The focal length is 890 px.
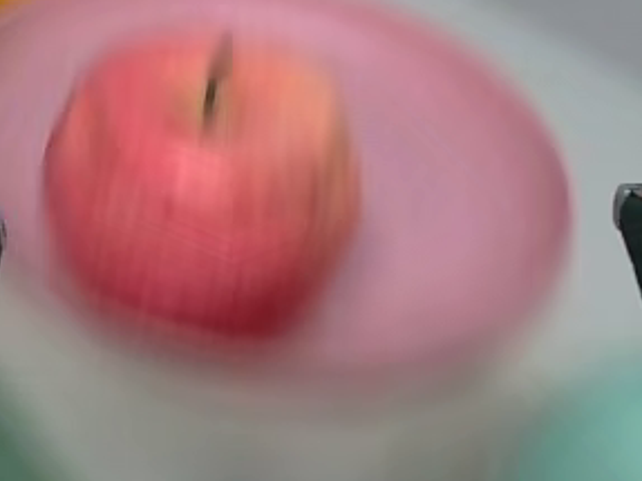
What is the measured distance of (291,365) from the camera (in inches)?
8.76

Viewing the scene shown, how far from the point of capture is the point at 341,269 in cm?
24.5

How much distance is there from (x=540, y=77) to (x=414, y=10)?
0.210ft

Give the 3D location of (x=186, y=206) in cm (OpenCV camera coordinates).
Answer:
(-2.9, -0.7, 18.8)

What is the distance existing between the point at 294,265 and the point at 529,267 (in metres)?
0.078

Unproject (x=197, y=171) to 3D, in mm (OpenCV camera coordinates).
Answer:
(-26, -15, 187)

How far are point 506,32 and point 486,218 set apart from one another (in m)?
0.155

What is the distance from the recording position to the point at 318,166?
0.202 m

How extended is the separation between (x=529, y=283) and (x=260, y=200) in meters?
0.092

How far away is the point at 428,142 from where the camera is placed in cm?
30.3

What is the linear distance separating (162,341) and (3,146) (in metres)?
0.084

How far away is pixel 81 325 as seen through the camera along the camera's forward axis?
217mm

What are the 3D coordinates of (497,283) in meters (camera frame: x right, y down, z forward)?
(0.047, 0.011, 0.245)

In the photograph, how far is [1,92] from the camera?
0.877ft

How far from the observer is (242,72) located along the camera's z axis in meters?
0.212

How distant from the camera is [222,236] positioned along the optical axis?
0.191 m

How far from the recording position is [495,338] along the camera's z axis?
244mm
